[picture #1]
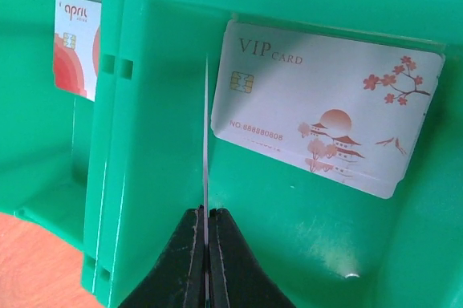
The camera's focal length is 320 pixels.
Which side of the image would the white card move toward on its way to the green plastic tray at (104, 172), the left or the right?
left
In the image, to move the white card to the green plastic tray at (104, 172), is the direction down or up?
down
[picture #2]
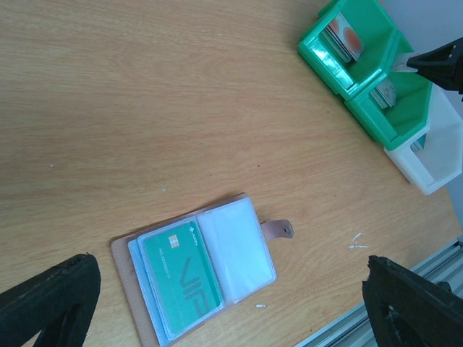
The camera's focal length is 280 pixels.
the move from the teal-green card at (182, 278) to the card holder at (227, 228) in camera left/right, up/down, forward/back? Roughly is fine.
right: 4cm, up: 4cm, forward: 3cm
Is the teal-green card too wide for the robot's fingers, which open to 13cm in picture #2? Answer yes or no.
no
